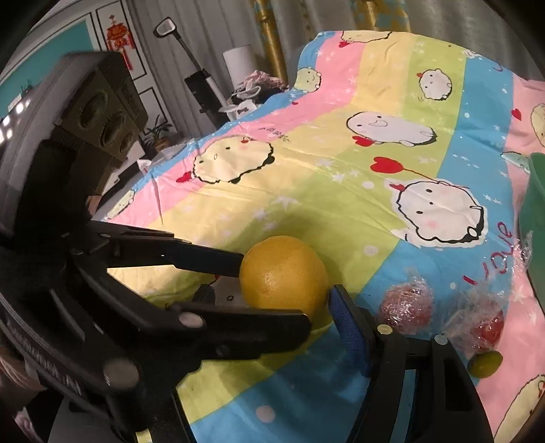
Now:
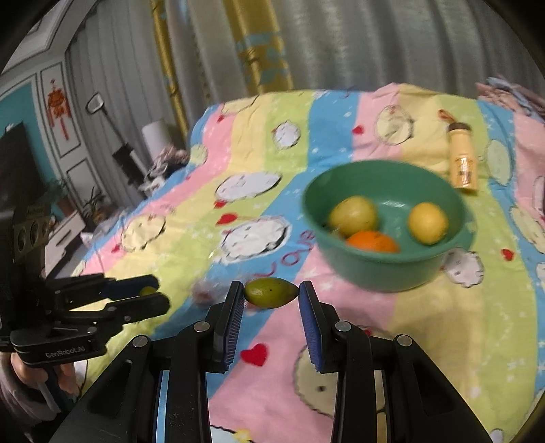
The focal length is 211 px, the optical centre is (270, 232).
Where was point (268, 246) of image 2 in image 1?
[469, 232]
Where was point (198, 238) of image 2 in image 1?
[345, 183]
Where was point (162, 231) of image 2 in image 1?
[270, 161]
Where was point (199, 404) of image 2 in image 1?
on the gripper
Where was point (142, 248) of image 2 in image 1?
[234, 181]
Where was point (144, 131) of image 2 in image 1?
[227, 55]
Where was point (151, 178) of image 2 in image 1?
[237, 101]
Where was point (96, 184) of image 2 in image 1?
[162, 113]
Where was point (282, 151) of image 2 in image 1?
[428, 101]
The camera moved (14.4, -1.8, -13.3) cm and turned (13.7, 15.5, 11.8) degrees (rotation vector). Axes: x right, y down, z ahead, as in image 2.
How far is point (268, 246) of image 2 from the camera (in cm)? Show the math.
In image 1: (469, 232)
Lens distortion: too large to triangulate
Depth ≈ 30.3 cm
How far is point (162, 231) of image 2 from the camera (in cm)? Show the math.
In image 1: (270, 161)
Lens distortion: too large to triangulate
Depth ≈ 41.3 cm
